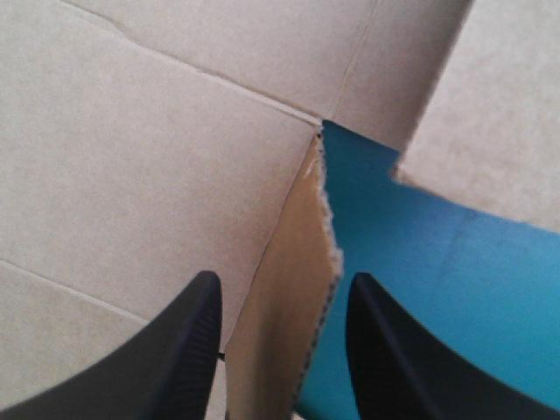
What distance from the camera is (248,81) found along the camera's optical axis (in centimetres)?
14.8

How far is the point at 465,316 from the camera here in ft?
0.529

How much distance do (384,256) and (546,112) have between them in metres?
0.070

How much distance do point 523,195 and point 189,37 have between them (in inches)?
4.88

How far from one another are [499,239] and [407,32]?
0.253 ft

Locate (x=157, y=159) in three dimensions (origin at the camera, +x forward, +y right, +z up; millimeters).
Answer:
(161, -45, 11)

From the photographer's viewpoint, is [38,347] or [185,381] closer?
[185,381]

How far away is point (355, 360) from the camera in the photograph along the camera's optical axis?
0.109 metres

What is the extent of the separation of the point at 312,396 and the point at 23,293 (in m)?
0.130

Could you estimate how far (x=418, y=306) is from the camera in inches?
6.41

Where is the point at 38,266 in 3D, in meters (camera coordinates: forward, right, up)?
(0.181, -0.100, -0.032)

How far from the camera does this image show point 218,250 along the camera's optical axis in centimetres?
16.8

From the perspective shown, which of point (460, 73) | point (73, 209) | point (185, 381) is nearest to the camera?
point (185, 381)

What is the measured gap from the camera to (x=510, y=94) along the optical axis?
0.451 feet

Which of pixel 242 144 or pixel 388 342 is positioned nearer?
pixel 388 342

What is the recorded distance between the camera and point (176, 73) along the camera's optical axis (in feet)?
0.495

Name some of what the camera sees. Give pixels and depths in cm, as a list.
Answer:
- box floor (132, 130): 15.9 cm

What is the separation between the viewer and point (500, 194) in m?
0.147
